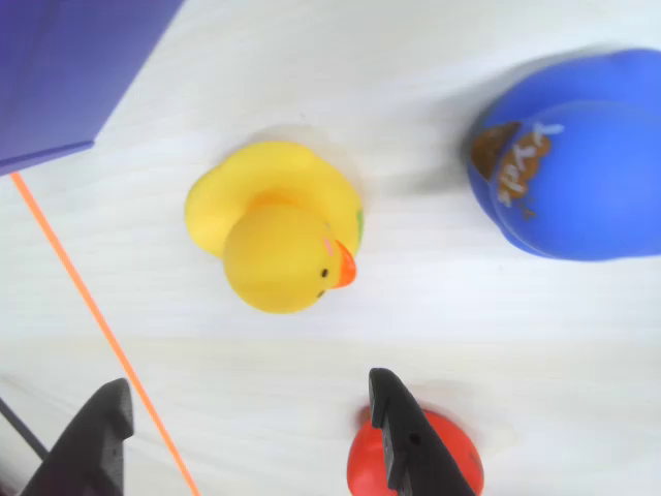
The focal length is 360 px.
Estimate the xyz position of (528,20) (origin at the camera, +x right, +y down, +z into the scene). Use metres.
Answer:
(0.069, -0.076, 0.108)

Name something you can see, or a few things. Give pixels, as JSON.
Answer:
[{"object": "blue duck", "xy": [572, 156]}, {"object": "red duck", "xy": [423, 460]}]

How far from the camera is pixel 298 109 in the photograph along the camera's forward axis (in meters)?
0.138

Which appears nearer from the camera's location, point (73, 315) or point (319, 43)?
point (319, 43)

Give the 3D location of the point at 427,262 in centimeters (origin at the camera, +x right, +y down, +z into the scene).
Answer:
(5.1, -0.3, 14.4)

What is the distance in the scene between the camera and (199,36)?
0.457 feet

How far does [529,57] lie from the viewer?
4.39 inches

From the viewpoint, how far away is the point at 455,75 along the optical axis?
120 mm

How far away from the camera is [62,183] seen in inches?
7.23

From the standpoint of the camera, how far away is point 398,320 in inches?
6.15

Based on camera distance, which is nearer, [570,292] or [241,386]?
[570,292]

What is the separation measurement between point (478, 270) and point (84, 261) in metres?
0.197

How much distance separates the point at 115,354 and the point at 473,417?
0.644 feet

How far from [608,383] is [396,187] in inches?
4.37

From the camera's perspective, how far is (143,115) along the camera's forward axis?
15.7cm

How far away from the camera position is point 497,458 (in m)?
0.167
